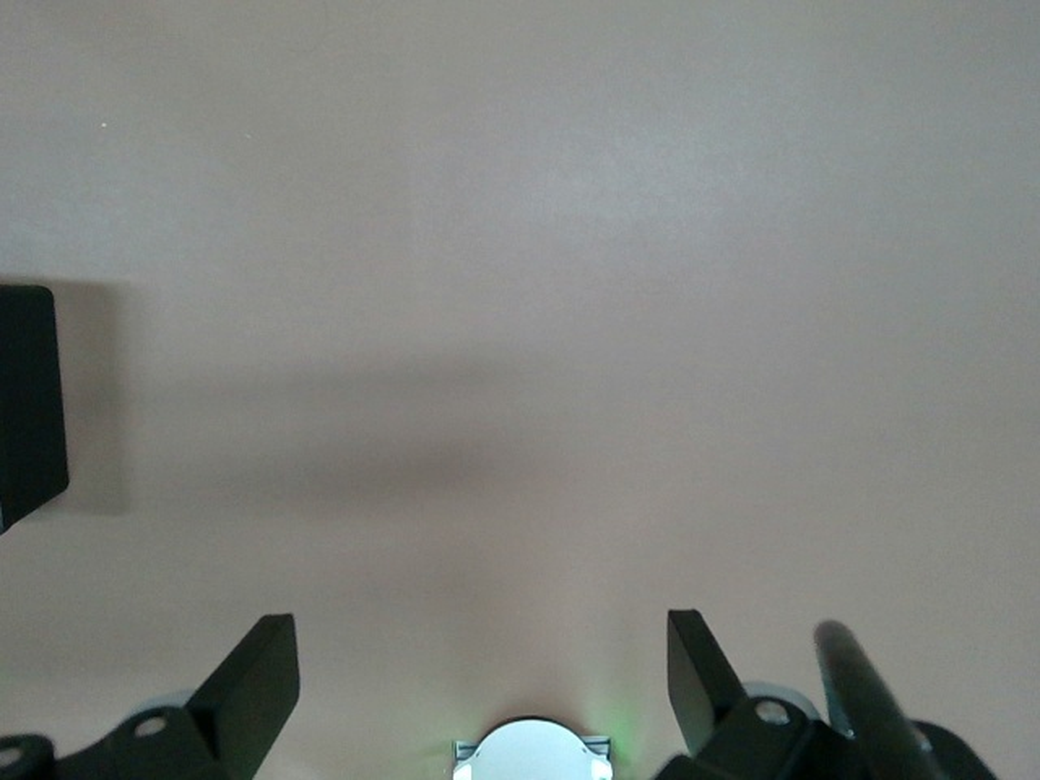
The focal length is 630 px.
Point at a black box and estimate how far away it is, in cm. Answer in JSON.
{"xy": [34, 463], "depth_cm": 62.0}
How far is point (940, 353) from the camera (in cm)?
64.2
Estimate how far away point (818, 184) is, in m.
0.610
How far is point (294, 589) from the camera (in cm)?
71.1
